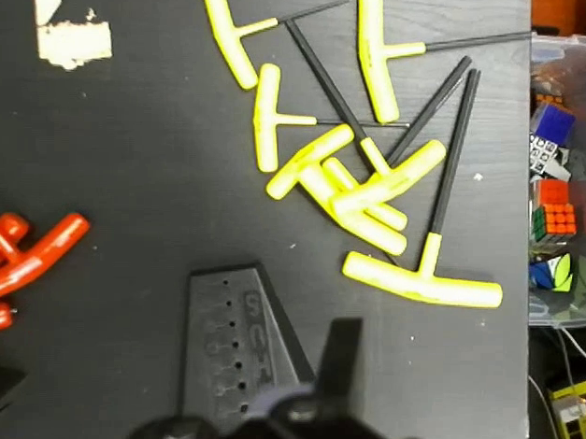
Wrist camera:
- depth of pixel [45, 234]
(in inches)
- Roughly 22.2 in.
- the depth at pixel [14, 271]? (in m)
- Roughly 0.530 m.
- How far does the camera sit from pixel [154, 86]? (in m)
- Roughly 0.549 m.
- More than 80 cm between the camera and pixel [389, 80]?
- No.
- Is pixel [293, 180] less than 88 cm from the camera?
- Yes.
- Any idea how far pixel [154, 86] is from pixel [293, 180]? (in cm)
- Roughly 12.3 cm.
